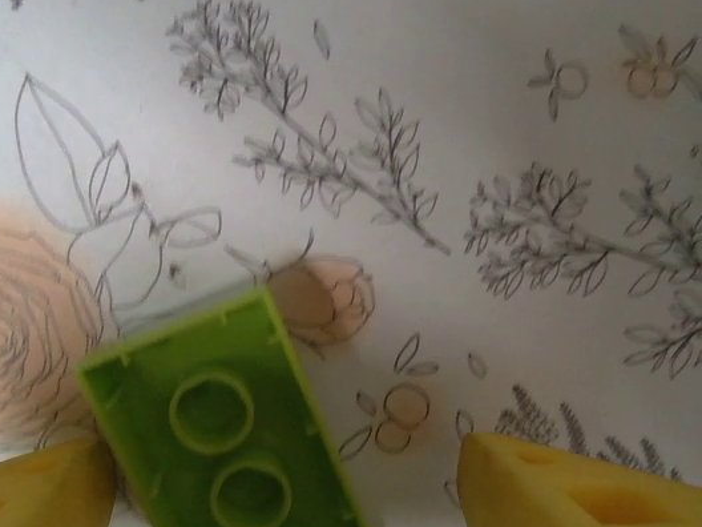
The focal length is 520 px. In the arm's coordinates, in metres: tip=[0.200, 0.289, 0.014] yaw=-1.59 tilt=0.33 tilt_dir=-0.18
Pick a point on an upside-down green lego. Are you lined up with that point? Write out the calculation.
Upside-down green lego: at (230, 455)
Going straight down, the gripper lands at: (287, 459)
Error right in the picture: about -0.010 m
Error up in the picture: about 0.004 m
Picture right, in the arm's axes = (cos(yaw), sin(yaw)) = (cos(-1.59), sin(-1.59)) = (-0.019, -1.000)
Picture up, in the arm's axes = (-sin(yaw), cos(yaw)) = (1.000, -0.019)
Move = error right * picture right + error up * picture up = -0.010 * (-0.019, -1.000) + 0.004 * (1.000, -0.019) = (0.004, 0.010) m
Target = tip + move = (0.200, 0.289) + (0.004, 0.010) = (0.204, 0.299) m
Length of the move = sqrt(0.004^2 + 0.010^2) = 0.011 m
Lined up (within 0.02 m)? 0.011 < 0.02, so yes
